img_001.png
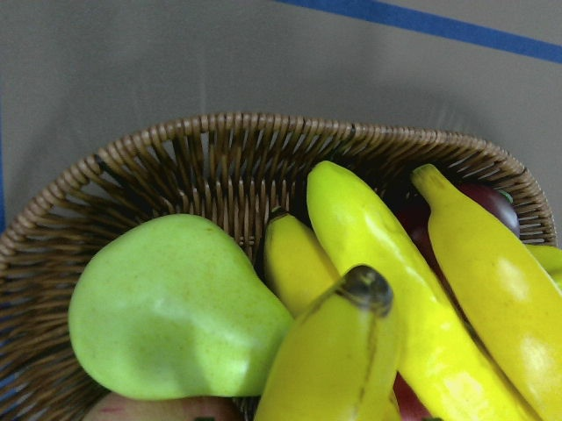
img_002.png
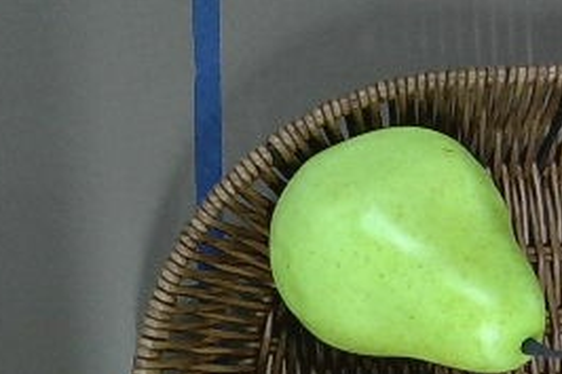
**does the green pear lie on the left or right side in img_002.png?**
right

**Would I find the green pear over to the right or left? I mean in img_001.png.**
left

